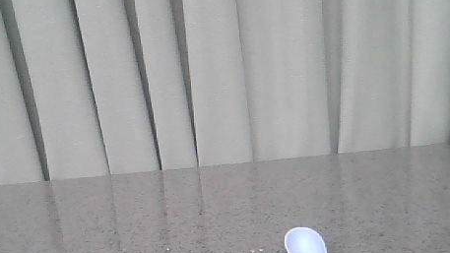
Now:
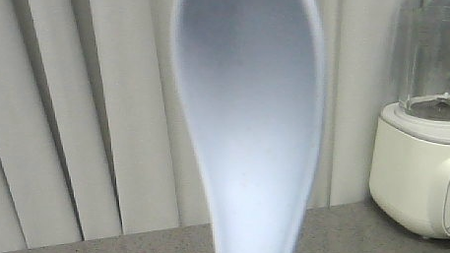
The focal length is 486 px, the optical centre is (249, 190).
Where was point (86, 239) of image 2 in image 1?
[163, 169]
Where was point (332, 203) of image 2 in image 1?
[412, 143]
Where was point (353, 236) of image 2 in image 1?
[437, 163]
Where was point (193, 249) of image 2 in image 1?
[266, 175]
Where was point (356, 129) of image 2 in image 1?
[435, 61]
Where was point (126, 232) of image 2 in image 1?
[201, 165]
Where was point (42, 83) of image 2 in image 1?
[130, 12]
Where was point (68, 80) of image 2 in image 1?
[152, 7]
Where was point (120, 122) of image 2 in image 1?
[198, 50]
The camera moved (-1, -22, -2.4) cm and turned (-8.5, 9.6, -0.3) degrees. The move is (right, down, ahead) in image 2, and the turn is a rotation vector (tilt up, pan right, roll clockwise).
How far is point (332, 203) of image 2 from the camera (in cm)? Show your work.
Same point in image 1: (412, 143)
Lens distortion: small
Corrected for the turn = (412, 143) rotated by (8.5, -9.6, 0.3) degrees = (329, 73)
Parallax in y = 73 - 203 = -130 px
Pixels from centre = 73 - 190 = -117 px
Depth = (focal length * move down - pixels from centre * move ahead) / parallax = (486 * (-22) - (-117) * (-2.4)) / (-130) = (-10692 - 280.8) / (-130) = -10972.8 / (-130) = 84.4 cm
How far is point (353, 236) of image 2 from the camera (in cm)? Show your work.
Same point in image 1: (437, 163)
Lens distortion: small
Corrected for the turn = (437, 163) rotated by (8.5, -9.6, 0.3) degrees = (351, 93)
Parallax in y = 93 - 236 = -143 px
Pixels from centre = 93 - 190 = -97 px
Depth = (focal length * move down - pixels from centre * move ahead) / parallax = (486 * (-22) - (-97) * (-2.4)) / (-143) = (-10692 - 232.8) / (-143) = -10924.8 / (-143) = 76.4 cm
